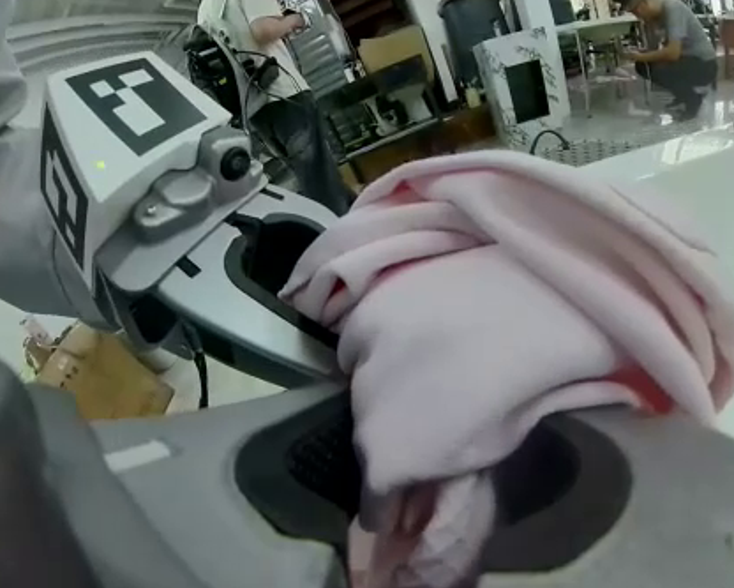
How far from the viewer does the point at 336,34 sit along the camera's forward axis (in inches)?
70.98

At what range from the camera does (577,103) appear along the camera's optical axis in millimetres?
1522

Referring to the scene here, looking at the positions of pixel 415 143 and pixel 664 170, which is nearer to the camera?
pixel 664 170

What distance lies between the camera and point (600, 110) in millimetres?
1328

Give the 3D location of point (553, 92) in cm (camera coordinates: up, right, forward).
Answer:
(137.8, 122.9, 120.5)

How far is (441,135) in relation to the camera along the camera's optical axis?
2005 mm

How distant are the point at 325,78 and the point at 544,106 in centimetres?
195.6

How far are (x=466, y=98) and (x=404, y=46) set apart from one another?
70.6cm

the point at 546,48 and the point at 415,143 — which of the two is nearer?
the point at 546,48

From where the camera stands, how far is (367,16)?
2423mm

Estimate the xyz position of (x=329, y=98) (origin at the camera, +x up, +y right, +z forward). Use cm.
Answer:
(132.7, -33.1, 158.5)

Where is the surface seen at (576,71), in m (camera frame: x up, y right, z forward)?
(2.053, 1.856, 1.430)

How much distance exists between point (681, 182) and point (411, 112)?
8.279ft

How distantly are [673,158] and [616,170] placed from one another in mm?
80

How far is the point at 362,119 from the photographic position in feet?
7.163

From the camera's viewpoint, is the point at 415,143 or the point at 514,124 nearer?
the point at 514,124

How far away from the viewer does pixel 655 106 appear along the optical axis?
3.208ft

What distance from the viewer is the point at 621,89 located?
1312 mm

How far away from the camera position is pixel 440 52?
1687 millimetres

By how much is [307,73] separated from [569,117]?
8.000 ft

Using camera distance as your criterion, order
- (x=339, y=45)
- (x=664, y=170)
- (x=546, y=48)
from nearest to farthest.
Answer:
(x=664, y=170) → (x=546, y=48) → (x=339, y=45)

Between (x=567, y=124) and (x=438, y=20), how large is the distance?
5.054 feet

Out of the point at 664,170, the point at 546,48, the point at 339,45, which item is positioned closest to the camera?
the point at 664,170
